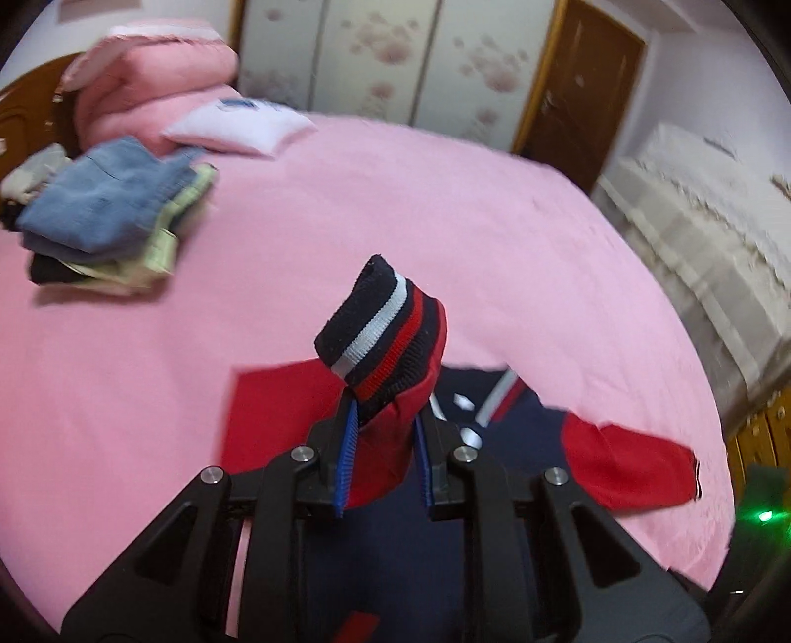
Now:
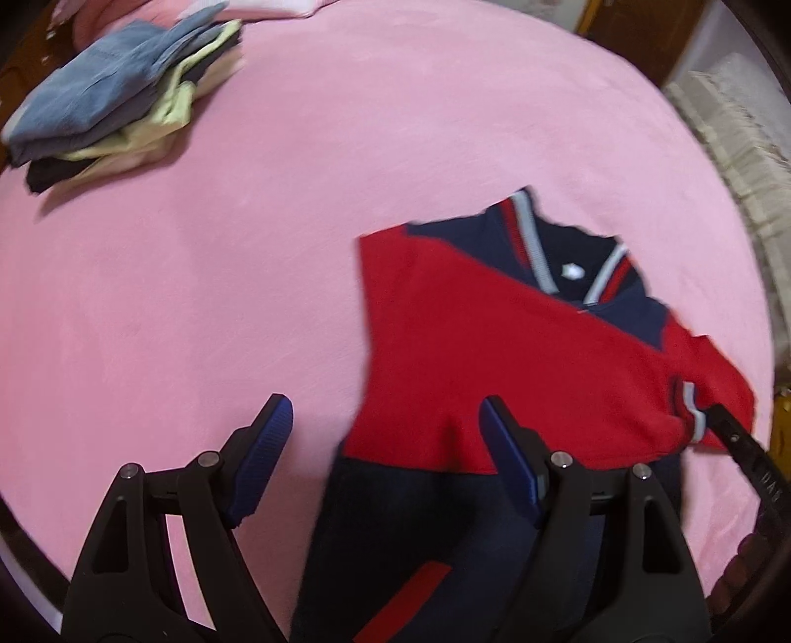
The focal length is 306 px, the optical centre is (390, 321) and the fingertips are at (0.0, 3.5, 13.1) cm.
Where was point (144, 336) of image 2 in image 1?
[136, 442]
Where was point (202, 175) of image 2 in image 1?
[184, 327]
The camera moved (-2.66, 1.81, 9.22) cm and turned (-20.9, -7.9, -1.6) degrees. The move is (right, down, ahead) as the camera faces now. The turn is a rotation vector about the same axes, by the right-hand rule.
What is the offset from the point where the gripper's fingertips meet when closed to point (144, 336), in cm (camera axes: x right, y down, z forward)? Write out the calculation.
Same point in image 1: (136, 442)
Lens distortion: too large to triangulate
Depth by eye ≈ 16.3 cm
Right of the camera ≈ -17.2 cm
Down from the camera ≈ 1.1 cm
Offset = (right, down, depth) - fingertips = (-17.2, 1.1, 16.3) - (0.0, 3.5, 13.1) = (-17.2, -2.4, 3.2) cm
Would the fingertips close on that exact spot? no
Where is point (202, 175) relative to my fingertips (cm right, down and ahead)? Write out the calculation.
Same point in image 1: (184, 327)
Lens distortion: too large to triangulate
Depth by eye ≈ 21.4 cm
Right of the camera ≈ -16.9 cm
Down from the camera ≈ -13.1 cm
Offset = (right, down, depth) - fingertips = (-16.9, -13.1, 21.4) - (0.0, 3.5, 13.1) = (-16.9, -16.6, 8.3) cm
Would the fingertips close on that exact spot? no
